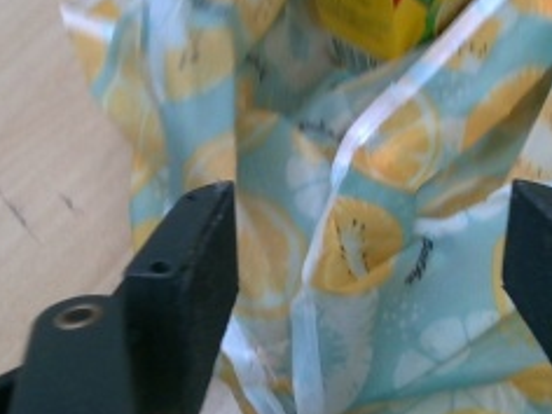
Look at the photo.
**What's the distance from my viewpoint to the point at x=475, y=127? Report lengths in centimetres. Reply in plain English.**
Relative to the camera, the point at x=475, y=127 sits at a depth of 17.1 cm.

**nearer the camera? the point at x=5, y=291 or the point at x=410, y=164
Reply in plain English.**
Looking at the point at x=5, y=291 and the point at x=410, y=164, the camera sits closer to the point at x=410, y=164.

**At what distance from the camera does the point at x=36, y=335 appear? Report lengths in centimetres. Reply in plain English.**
In this image, the depth of the point at x=36, y=335 is roughly 6.6 cm.

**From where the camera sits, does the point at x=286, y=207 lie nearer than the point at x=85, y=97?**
Yes.

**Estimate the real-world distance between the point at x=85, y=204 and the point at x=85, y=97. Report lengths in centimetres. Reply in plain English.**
The straight-line distance between the point at x=85, y=204 and the point at x=85, y=97 is 6.1 cm.

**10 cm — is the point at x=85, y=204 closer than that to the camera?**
No.

